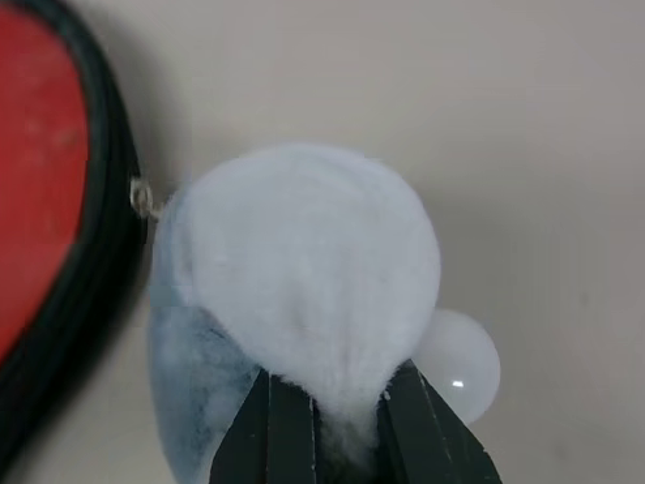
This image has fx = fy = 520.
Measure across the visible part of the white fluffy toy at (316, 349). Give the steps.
Real size ≈ 5.8 cm
Edges: (159, 429), (438, 288)
Size in the image = √((438 − 159)² + (429 − 288)²) = 313 px
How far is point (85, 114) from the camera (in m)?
0.156
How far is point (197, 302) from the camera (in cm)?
8.9
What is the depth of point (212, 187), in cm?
9.5
